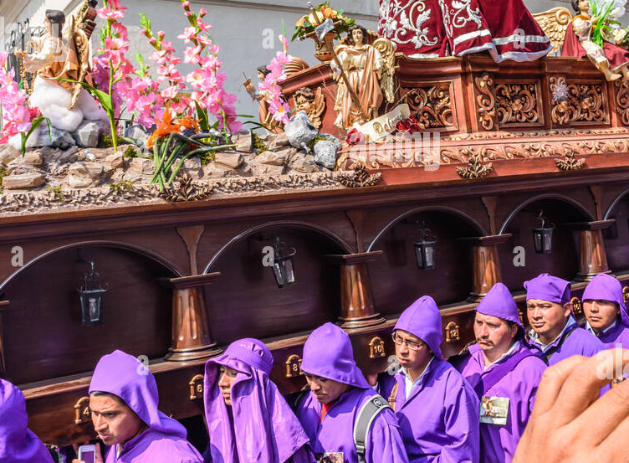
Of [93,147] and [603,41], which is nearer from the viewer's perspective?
[93,147]

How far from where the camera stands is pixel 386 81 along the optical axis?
585cm

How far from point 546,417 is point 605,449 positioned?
12cm

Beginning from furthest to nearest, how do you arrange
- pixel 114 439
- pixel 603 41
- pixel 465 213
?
1. pixel 603 41
2. pixel 465 213
3. pixel 114 439

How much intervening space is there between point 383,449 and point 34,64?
3297 mm

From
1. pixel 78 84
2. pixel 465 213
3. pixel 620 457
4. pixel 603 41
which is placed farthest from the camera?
pixel 603 41

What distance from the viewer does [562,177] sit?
608 cm

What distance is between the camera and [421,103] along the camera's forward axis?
631 cm

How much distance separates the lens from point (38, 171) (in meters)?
4.36

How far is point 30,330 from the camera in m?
4.56

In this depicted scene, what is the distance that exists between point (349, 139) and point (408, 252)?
1096mm

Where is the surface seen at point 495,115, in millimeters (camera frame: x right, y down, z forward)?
(1696, -1080, 6382)

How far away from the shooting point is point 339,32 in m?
6.16

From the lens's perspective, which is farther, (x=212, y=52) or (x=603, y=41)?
(x=603, y=41)

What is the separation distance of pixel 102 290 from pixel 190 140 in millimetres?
1135

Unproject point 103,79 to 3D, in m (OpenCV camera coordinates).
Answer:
(-1.44, -1.06, 4.98)

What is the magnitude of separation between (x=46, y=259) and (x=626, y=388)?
4.11 meters

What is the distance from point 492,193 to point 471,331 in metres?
1.18

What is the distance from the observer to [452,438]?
368 cm

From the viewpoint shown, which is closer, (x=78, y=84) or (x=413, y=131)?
(x=78, y=84)

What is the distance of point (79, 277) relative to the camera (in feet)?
15.5

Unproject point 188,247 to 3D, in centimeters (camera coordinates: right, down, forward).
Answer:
(-80, 10, 467)

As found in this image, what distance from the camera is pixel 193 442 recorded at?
516 centimetres
